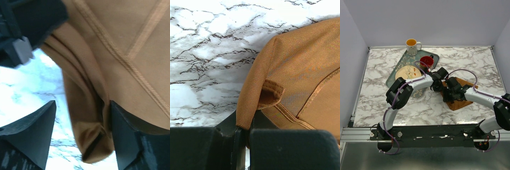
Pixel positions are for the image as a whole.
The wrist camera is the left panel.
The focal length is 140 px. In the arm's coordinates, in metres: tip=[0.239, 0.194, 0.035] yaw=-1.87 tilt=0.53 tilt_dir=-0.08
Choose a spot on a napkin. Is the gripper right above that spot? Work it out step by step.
Napkin: pixel (143, 46)
Where the gripper would land: (83, 99)
Error right in the image ≈ 0.060 m
Error up in the image ≈ 0.058 m
Image right, in the arm's axes = (cos(yaw), sin(yaw)) = (cos(-1.87), sin(-1.87)) = (-0.295, -0.956)
Image up, in the arm's axes = (-sin(yaw), cos(yaw)) = (0.956, -0.295)
Move = error right × image right + error up × image up = 0.060 × (-0.295, -0.956) + 0.058 × (0.956, -0.295) = (0.038, -0.074) m
Target = tip + move = (0.239, 0.194) + (0.038, -0.074) = (0.277, 0.120) m
Distance to move = √(0.038² + (-0.074)²) = 0.083 m
Lined up (within 0.02 m)? 0.083 ≥ 0.02, so no
